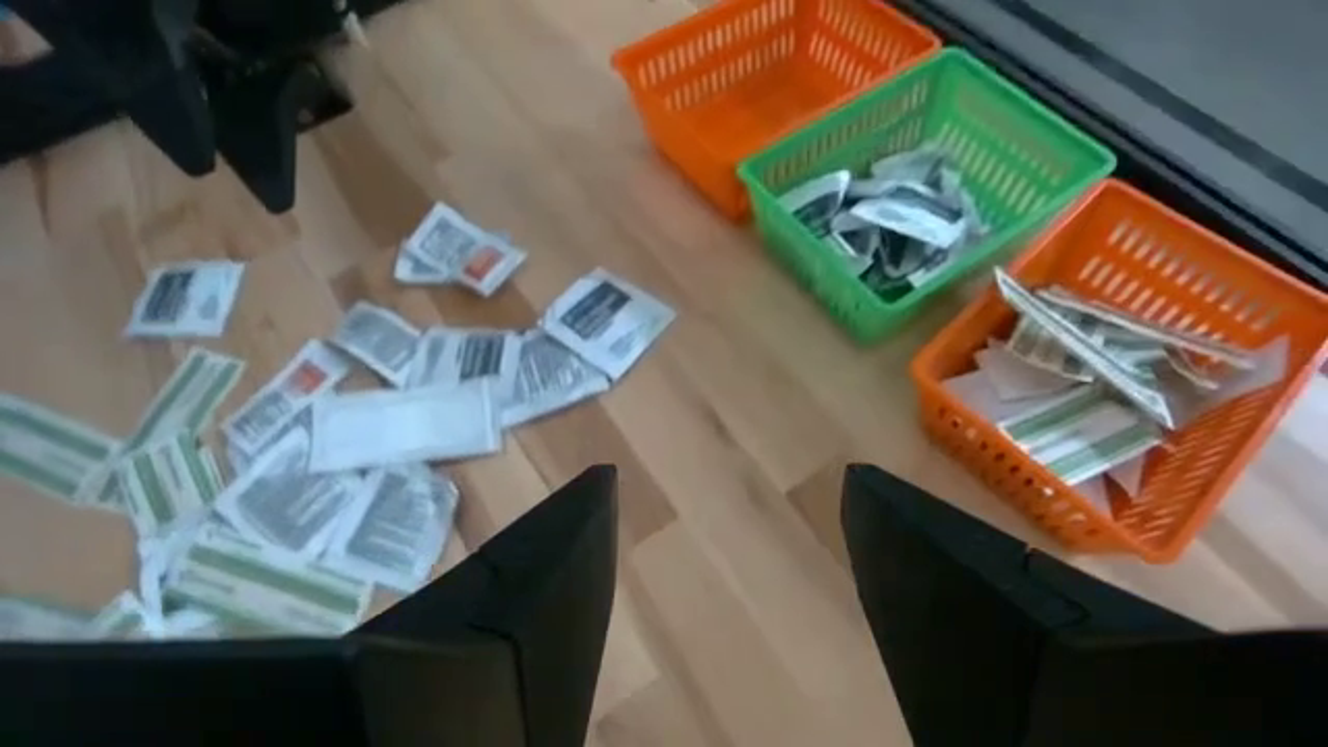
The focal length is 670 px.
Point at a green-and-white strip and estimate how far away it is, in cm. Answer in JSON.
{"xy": [57, 453], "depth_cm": 33.4}
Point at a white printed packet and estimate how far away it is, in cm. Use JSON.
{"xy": [606, 318], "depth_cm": 35.6}
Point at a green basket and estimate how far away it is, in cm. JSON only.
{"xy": [1030, 162], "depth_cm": 35.3}
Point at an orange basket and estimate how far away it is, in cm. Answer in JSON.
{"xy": [1131, 256], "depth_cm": 32.0}
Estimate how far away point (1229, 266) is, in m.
0.293
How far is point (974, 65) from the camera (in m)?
0.354
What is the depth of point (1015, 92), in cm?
34.3
